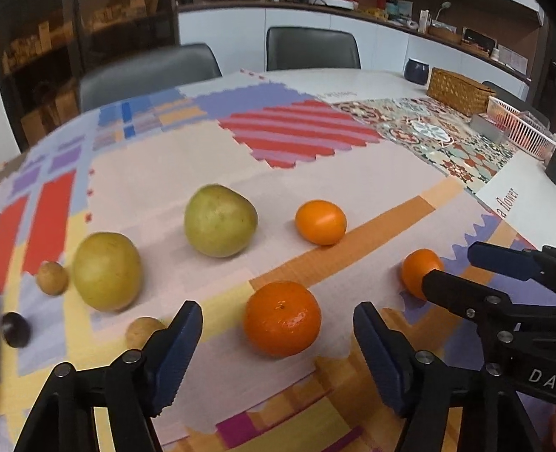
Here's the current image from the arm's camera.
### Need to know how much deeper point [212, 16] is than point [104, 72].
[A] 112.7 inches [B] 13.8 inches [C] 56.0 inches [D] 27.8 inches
B

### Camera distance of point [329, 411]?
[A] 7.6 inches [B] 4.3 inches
B

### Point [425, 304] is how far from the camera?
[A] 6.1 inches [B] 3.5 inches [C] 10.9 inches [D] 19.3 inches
A

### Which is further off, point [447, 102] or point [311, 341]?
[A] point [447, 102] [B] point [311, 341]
A

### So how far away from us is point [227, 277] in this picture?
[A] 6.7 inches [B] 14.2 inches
A

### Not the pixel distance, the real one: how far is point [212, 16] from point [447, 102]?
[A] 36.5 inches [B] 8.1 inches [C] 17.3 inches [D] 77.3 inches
A

